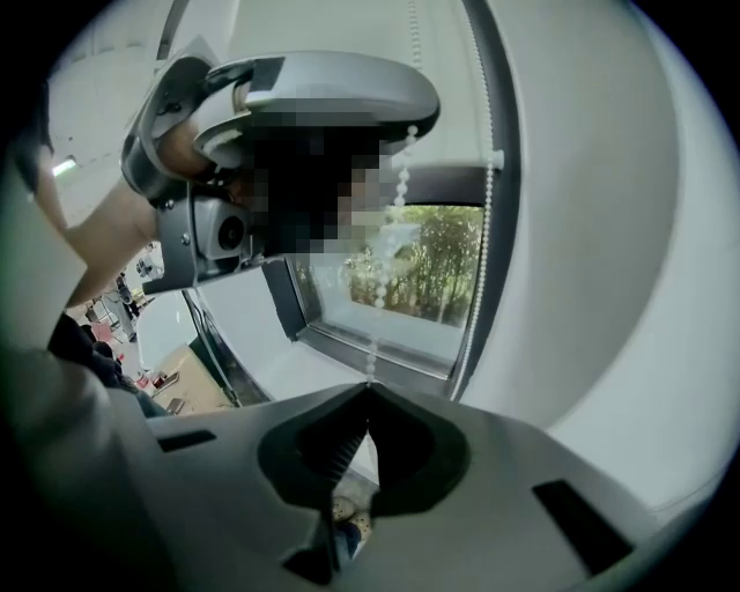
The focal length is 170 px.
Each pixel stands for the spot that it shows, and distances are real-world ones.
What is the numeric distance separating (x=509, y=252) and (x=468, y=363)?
23.5 centimetres

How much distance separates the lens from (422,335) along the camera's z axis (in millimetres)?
659

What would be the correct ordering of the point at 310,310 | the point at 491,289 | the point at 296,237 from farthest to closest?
the point at 310,310 > the point at 491,289 > the point at 296,237

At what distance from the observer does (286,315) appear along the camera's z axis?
2.600 feet

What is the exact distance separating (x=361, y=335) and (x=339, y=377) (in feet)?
0.71

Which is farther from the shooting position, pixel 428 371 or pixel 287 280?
pixel 287 280

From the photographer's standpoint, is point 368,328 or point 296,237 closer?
point 296,237

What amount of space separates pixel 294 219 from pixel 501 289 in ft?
0.92

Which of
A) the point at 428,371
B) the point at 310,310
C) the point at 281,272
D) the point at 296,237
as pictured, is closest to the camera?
the point at 296,237

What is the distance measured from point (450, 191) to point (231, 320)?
2.661ft

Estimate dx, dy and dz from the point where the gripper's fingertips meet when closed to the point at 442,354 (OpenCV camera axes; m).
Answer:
(0.278, 0.171, 0.532)

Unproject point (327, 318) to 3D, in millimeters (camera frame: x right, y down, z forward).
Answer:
(-246, 115, 926)

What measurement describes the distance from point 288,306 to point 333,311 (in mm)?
235

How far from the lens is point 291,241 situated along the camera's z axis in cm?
11.6

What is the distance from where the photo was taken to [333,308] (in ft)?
2.96

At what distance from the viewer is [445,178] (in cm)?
24.2

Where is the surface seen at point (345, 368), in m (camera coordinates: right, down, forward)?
(-0.118, 0.301, 0.705)

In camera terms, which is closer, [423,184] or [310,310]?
[423,184]

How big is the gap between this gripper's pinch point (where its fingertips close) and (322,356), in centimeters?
73.2

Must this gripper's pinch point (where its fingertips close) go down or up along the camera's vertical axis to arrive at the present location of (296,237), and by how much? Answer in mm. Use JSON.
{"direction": "up", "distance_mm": 96}

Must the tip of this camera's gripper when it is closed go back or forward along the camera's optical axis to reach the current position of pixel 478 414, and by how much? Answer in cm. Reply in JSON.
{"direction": "back", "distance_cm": 5.9}

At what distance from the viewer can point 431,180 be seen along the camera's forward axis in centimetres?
25.5

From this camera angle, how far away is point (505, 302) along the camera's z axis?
221 mm

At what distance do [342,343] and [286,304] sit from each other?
330 mm

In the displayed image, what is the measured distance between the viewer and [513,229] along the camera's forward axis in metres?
0.19

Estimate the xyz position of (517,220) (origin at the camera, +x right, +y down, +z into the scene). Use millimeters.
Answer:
(189, -101, 179)

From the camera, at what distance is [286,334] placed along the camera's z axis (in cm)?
80.7
